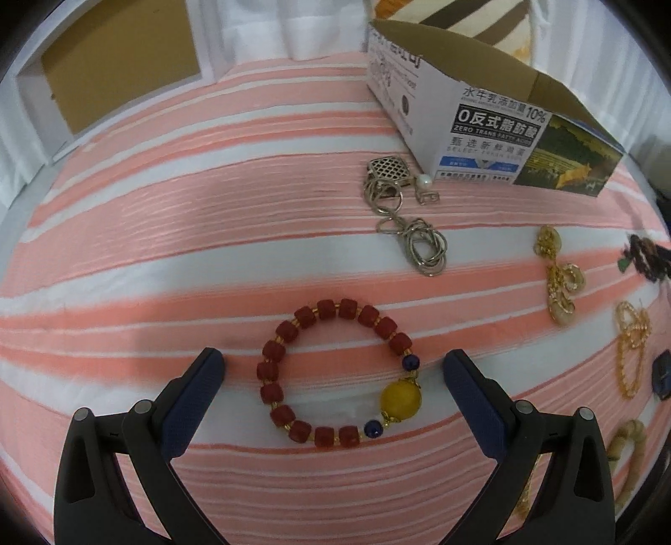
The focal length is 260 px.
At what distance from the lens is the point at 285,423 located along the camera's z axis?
94 mm

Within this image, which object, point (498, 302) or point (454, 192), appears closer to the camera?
point (498, 302)

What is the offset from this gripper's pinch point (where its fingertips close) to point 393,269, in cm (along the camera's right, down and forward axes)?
(3.2, -3.9, 0.2)

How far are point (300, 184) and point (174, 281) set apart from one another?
0.332 ft

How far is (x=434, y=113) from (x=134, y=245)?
0.218 metres

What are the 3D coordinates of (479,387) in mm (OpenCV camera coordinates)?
(51, 38, 73)

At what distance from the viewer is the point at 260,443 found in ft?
0.298

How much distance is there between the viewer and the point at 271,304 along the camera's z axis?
0.404 ft

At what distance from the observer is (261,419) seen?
97 mm

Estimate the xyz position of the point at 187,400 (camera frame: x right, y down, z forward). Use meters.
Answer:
(-0.050, 0.042, 0.071)

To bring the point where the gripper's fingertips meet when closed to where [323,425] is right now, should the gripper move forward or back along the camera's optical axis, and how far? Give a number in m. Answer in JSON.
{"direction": "back", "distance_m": 0.035}

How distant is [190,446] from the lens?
0.285ft

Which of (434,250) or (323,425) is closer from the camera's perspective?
(323,425)

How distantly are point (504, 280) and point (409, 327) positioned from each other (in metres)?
0.070

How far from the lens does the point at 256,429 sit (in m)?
0.094

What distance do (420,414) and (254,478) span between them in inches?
3.06

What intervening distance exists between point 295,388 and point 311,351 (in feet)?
0.059

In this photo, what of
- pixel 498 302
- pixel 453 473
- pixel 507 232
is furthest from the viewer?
pixel 507 232

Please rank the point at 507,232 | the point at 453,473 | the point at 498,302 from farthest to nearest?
the point at 507,232 → the point at 498,302 → the point at 453,473

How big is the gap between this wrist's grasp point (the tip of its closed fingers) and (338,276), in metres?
0.035

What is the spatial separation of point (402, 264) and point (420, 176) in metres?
0.070

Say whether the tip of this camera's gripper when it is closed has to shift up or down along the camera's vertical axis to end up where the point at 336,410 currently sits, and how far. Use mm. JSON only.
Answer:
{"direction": "down", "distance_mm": 22}

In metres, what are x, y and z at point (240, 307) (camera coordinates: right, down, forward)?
(-0.045, 0.015, 0.122)

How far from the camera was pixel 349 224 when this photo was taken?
0.482 feet

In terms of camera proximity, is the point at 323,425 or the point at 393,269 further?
the point at 393,269

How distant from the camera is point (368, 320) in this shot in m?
0.117

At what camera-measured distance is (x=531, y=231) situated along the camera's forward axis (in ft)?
0.491
